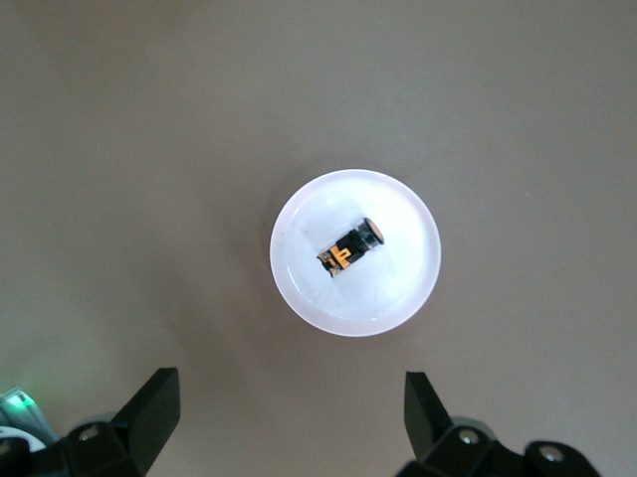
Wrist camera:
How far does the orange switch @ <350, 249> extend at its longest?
2.7in

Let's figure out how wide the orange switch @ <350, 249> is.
1.1in

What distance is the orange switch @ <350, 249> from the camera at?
15.7in

